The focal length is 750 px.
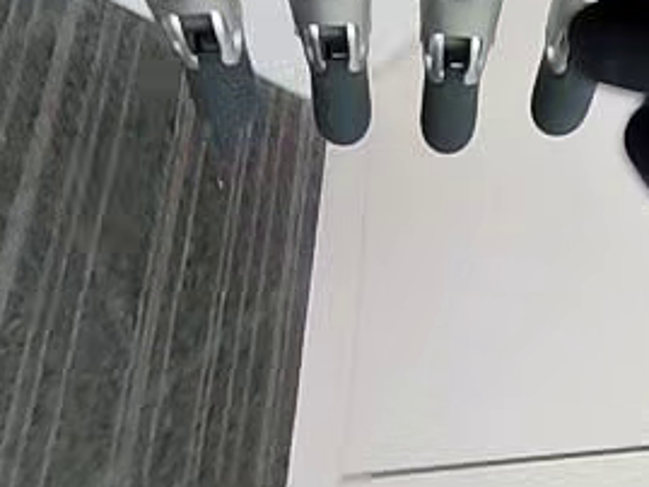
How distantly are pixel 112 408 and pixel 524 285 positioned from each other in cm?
35.6

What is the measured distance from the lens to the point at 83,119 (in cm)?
72.2

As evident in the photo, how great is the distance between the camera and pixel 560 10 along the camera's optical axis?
0.453 feet

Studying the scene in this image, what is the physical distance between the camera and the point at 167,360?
68.8 cm

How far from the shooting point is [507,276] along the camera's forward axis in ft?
1.760

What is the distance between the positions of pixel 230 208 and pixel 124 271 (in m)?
0.125

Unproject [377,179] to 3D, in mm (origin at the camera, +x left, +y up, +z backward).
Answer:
(-53, 64, -762)

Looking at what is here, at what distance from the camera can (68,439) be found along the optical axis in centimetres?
62.5

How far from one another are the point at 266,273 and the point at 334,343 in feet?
0.329

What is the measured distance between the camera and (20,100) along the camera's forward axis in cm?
69.6

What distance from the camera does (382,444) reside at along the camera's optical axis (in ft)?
1.996

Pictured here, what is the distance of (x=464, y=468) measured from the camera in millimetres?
514

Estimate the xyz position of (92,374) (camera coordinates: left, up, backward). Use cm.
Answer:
(18.5, -10.9, -65.1)

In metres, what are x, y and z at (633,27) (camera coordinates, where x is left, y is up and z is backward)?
(-0.024, 0.017, -0.057)

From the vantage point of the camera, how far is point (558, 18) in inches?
5.61
